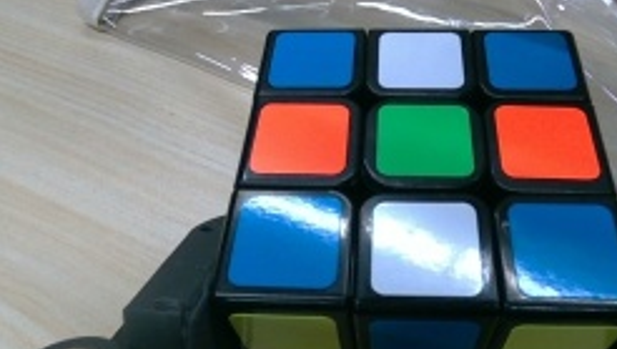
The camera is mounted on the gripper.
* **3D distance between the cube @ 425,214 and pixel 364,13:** 5.5 inches.
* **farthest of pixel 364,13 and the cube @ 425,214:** Pixel 364,13.
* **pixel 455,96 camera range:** 3.2 inches.
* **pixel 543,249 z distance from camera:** 2.6 inches.
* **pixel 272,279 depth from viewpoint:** 2.7 inches.
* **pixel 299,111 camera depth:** 3.3 inches.
